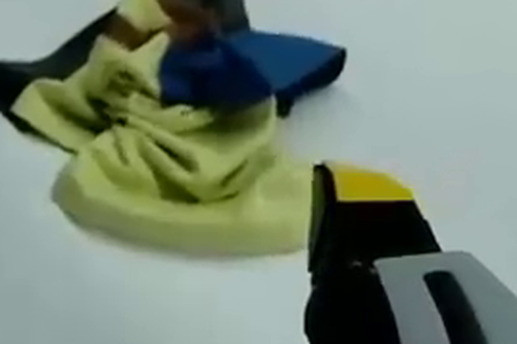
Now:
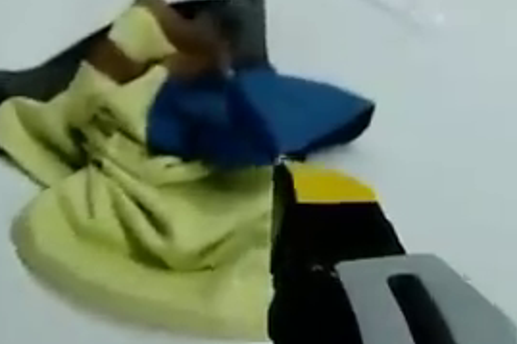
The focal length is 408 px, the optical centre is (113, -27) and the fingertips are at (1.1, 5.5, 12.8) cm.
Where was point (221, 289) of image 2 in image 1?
[247, 207]
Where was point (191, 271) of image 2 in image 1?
[217, 201]
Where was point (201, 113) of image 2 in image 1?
[202, 65]
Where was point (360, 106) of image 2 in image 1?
[332, 52]
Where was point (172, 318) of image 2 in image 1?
[210, 238]
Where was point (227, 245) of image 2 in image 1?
[243, 172]
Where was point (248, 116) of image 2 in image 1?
[242, 65]
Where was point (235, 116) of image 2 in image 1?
[230, 65]
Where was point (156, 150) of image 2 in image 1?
[170, 101]
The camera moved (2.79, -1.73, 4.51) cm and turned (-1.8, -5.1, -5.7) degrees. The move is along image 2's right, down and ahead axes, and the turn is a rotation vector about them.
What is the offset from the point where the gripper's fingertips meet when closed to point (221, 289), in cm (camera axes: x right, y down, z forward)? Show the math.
Match in image 1: (247, 207)
Lens distortion: too large to triangulate
Depth ≈ 15.5 cm
Right of the camera ≈ 5.5 cm
Down from the camera ≈ 15.9 cm
From the fingertips = (right, down, depth) − fingertips = (5.5, 15.9, 15.5) − (1.1, 5.5, 12.8) = (4.4, 10.4, 2.7) cm
Would closing now pinch that exact spot? no
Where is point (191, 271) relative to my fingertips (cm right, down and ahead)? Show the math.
Match in image 1: (217, 201)
Lens distortion: too large to triangulate
Depth ≈ 16.8 cm
Right of the camera ≈ 4.1 cm
Down from the camera ≈ 15.5 cm
From the fingertips = (right, down, depth) − fingertips = (4.1, 15.5, 16.8) − (1.1, 5.5, 12.8) = (3.0, 10.0, 4.0) cm
Would closing now pinch that exact spot? no
